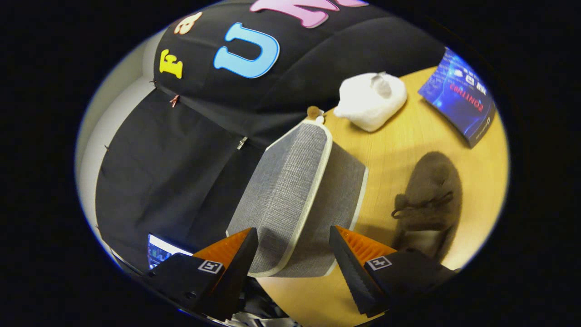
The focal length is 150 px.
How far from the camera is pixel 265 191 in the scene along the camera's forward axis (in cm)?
21.5

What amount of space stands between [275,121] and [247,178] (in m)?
0.48

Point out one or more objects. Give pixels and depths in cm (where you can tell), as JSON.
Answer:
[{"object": "lit screen", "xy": [159, 252]}, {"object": "blue booklet", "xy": [460, 97]}, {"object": "grey fabric storage box", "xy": [297, 195], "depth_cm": 18.3}, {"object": "wooden table", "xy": [399, 145], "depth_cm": 25.4}, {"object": "brown suede shoe", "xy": [431, 195]}]

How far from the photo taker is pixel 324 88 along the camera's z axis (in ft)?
1.77

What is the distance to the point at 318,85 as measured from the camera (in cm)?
53.4

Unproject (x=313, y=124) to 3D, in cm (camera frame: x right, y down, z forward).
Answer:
(2.8, -7.9, 21.5)

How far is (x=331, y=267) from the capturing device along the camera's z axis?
213 millimetres

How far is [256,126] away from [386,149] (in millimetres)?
898

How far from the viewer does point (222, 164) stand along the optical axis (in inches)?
36.55

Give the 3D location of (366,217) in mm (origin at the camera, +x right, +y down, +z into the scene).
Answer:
(132, 102, 243)

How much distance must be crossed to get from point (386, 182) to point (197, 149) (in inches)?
41.59

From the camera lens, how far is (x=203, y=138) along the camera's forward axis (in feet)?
2.90

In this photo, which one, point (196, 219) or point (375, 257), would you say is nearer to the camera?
point (375, 257)

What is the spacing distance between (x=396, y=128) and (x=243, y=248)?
0.37 metres

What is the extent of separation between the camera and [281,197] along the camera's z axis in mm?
182

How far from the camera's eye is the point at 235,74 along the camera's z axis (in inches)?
21.57

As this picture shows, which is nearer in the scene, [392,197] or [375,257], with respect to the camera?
[375,257]
